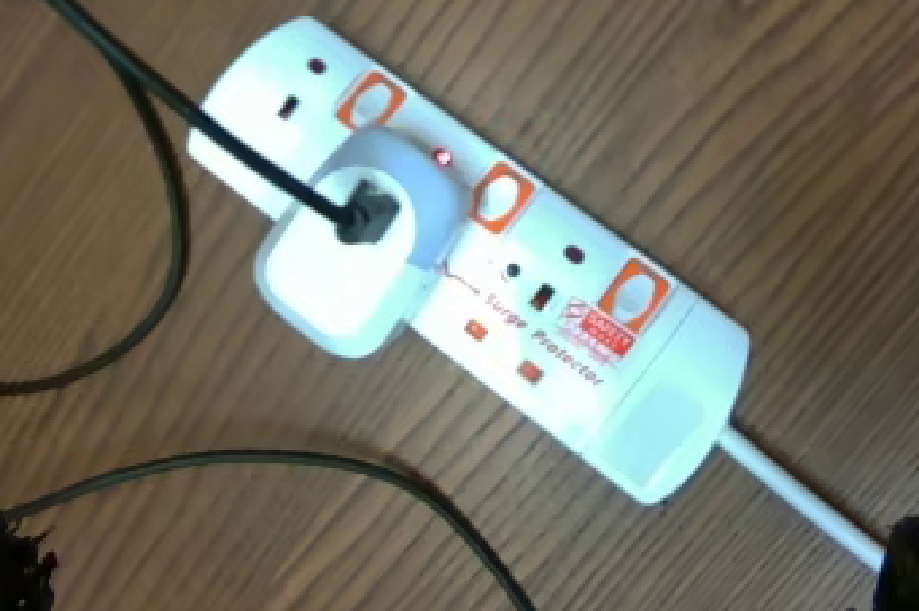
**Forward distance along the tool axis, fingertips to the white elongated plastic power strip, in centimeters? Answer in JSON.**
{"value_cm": 17.3}

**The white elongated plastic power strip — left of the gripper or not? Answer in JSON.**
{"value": false}

